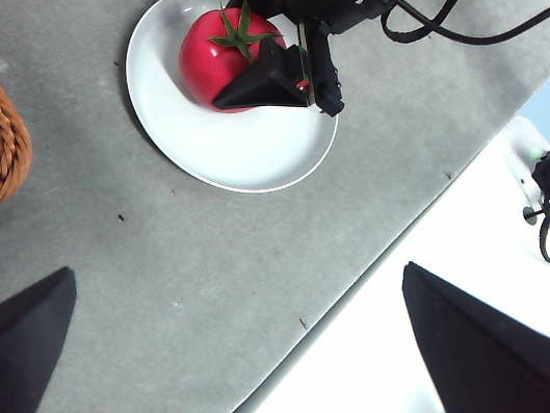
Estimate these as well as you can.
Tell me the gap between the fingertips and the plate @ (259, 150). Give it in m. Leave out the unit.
0.273
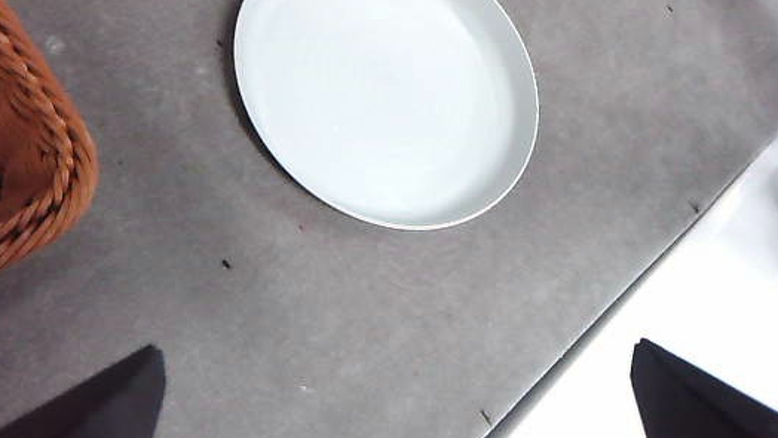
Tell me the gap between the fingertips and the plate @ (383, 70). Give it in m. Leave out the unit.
0.297
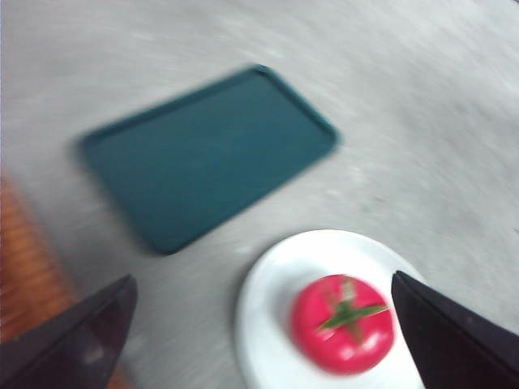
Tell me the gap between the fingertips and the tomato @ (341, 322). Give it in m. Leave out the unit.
0.173
